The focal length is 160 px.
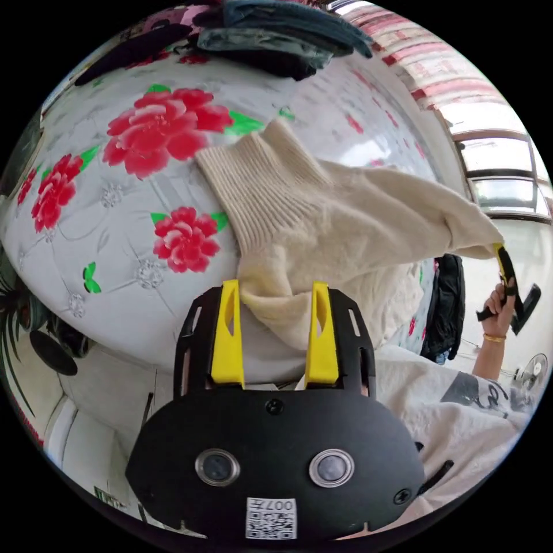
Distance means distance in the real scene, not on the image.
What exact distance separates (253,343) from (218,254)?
0.121m

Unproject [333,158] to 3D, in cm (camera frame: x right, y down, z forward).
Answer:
(11.0, -25.1, 26.2)

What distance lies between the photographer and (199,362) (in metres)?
0.064

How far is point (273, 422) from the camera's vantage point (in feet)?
0.135

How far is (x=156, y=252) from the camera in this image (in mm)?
147

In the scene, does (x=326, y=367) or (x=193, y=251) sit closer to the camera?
(x=326, y=367)

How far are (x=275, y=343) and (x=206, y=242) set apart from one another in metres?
0.160

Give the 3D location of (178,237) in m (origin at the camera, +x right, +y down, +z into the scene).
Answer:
(-0.114, -0.050, 0.159)

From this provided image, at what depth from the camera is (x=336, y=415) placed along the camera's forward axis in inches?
1.67

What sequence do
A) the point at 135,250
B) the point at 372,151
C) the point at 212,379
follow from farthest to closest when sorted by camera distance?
1. the point at 372,151
2. the point at 135,250
3. the point at 212,379

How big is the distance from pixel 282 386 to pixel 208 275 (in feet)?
0.673

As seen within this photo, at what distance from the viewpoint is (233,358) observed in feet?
0.222

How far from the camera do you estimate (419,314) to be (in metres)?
0.534

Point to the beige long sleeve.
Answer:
(356, 230)

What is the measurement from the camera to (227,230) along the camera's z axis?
0.185m

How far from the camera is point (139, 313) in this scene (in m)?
0.137

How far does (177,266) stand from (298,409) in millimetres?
176

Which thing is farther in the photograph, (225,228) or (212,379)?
(225,228)
